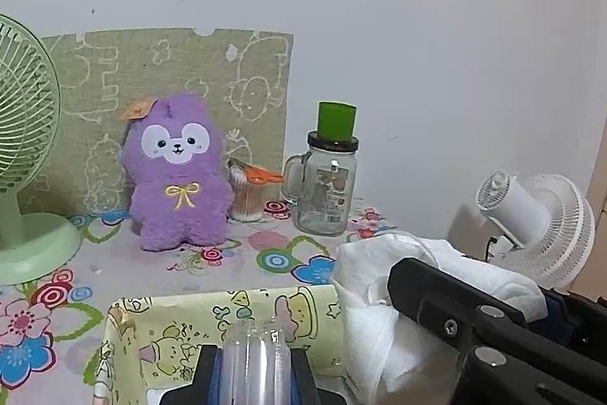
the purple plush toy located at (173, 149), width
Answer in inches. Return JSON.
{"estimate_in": 4.7}

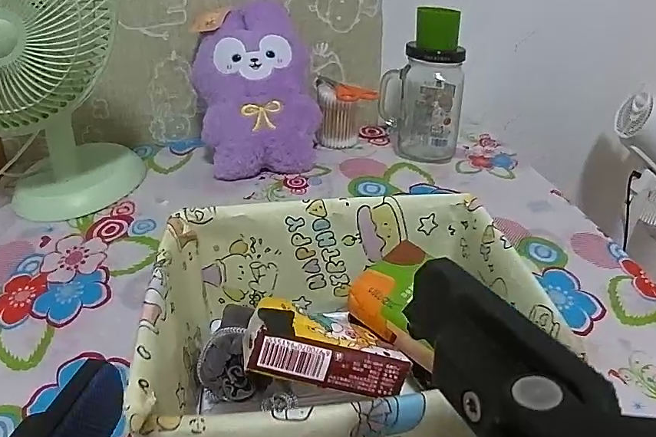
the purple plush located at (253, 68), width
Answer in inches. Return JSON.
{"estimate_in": 4.8}

